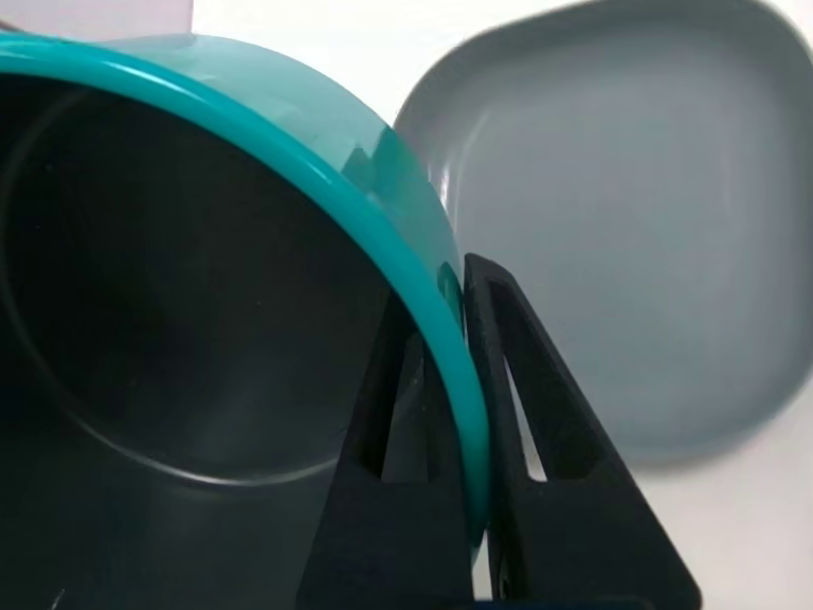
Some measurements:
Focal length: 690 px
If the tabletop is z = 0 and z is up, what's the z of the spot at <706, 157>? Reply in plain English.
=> The spot at <706, 157> is 0.0 cm above the tabletop.
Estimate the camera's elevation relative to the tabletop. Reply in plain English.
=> The camera is 22.0 cm above the tabletop.
